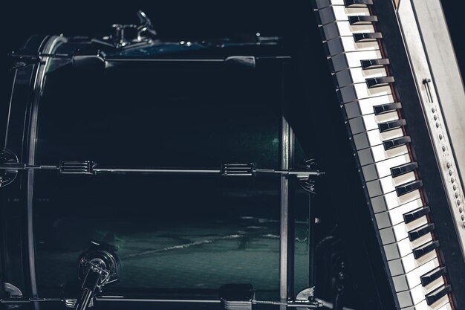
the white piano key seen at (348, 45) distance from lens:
2.20 m
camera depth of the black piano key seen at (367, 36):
2.21 m
